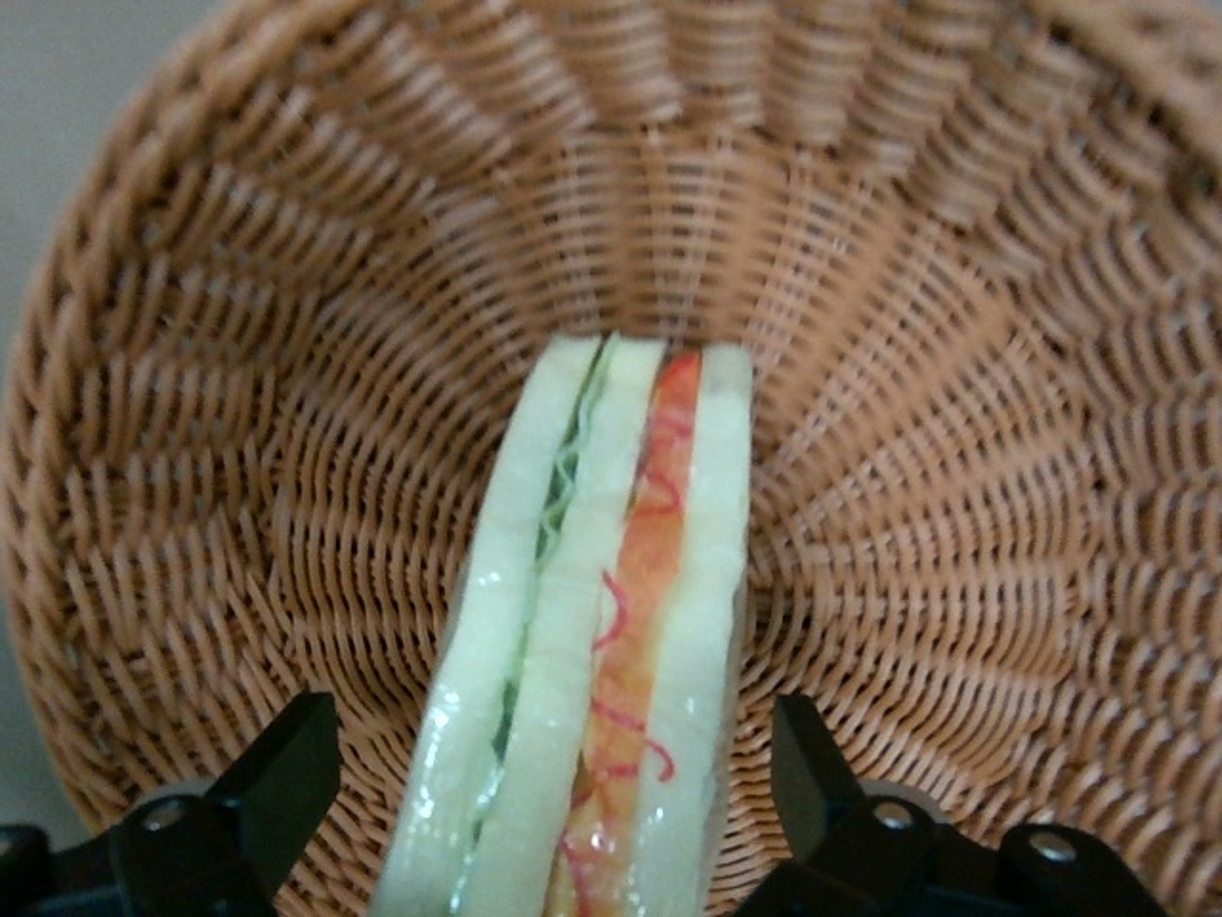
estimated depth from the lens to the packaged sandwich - 12.0 cm.
